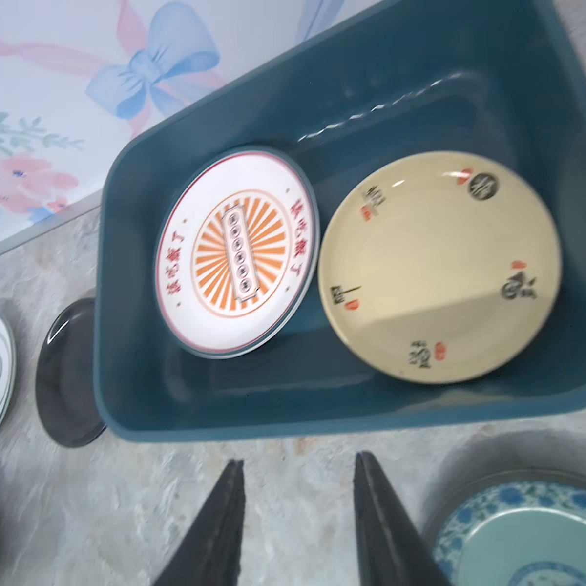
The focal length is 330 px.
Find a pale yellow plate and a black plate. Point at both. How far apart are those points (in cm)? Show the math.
Pale yellow plate: pixel (438, 271), depth: about 23.7 cm
Black plate: pixel (70, 418), depth: about 37.2 cm
Gap in the image plane: about 38.6 cm
Depth gap = 37.2 - 23.7 = 13.5 cm
Total distance = sqrt(gap in the image plane^2 + depth gap^2) = sqrt(38.6^2 + 13.5^2) = 40.9 cm
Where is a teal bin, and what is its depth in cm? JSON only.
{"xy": [431, 74], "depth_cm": 25.3}
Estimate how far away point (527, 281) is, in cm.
20.6
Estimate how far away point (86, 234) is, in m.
0.432
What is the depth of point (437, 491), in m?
0.224
